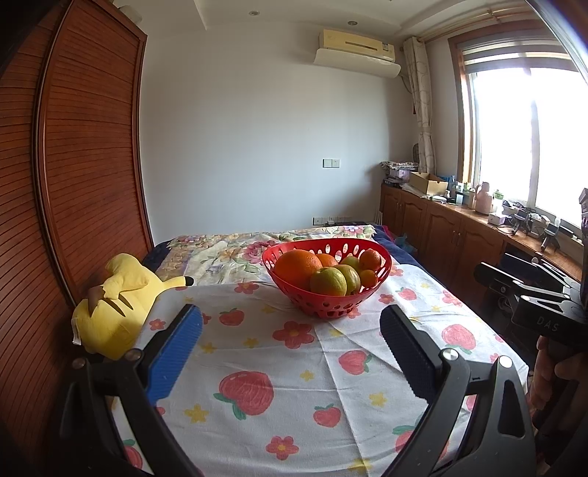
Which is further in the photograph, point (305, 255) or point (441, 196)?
point (441, 196)

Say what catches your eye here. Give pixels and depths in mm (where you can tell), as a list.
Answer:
- red plastic basket [327, 310]: 362 mm
- flower-and-strawberry cloth [279, 367]: 297 mm
- yellow plush toy [114, 297]: 482 mm
- wooden wardrobe [74, 184]

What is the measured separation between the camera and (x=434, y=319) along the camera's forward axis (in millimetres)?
365

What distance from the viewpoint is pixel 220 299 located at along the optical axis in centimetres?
45.0

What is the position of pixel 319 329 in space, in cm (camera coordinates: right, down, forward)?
(4.8, 15.2, 37.3)

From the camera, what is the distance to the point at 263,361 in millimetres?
306

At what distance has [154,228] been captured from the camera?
6.862 ft

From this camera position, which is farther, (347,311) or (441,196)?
(441,196)

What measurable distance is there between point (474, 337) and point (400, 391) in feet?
0.69

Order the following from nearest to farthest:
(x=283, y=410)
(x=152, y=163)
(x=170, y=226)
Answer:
1. (x=283, y=410)
2. (x=152, y=163)
3. (x=170, y=226)

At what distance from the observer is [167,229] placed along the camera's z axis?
6.959 feet

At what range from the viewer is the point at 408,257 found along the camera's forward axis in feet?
3.94

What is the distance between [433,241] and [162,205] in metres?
2.52

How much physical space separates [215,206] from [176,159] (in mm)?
623

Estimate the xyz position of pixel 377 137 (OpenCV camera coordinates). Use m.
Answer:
(0.900, -1.104, 2.054)

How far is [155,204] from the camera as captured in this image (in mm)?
1993

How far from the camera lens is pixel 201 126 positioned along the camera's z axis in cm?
178.8

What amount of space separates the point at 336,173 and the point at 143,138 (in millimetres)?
2000
